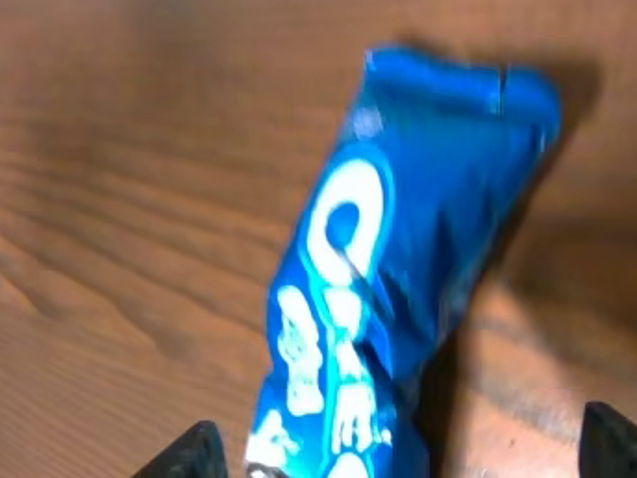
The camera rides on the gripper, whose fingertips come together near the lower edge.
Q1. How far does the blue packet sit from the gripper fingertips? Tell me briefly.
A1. Approximately 2.9 in.

